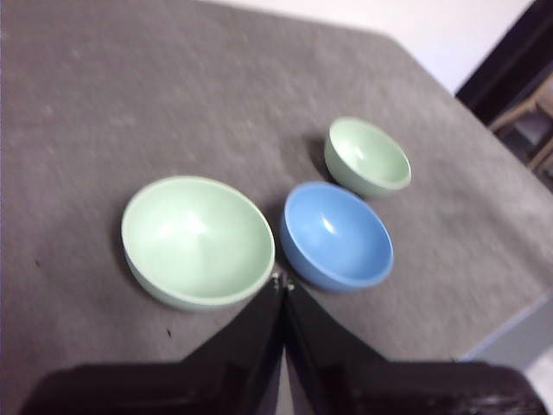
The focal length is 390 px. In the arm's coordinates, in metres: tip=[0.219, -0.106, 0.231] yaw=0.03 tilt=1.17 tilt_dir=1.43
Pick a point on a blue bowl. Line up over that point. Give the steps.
Blue bowl: pixel (337, 236)
Spot straight below the gripper: below the picture
Offset right in the picture ≈ 0.162 m
Offset up in the picture ≈ 0.247 m
Picture right, in the arm's axes = (cos(yaw), sin(yaw)) = (cos(0.03), sin(0.03)) = (1.000, 0.030)
Picture up, in the arm's axes = (-sin(yaw), cos(yaw)) = (-0.030, 1.000)
Move = offset right × picture right + offset up × picture up = 0.162 × (1.000, 0.030) + 0.247 × (-0.030, 1.000) = (0.155, 0.252) m
Goal = tip + move = (0.219, -0.106) + (0.155, 0.252) = (0.374, 0.146) m
Distance to move = √(0.155² + 0.252²) = 0.296 m
Lined up to begin with (within 0.02 m)? 0.296 ≥ 0.02, so no
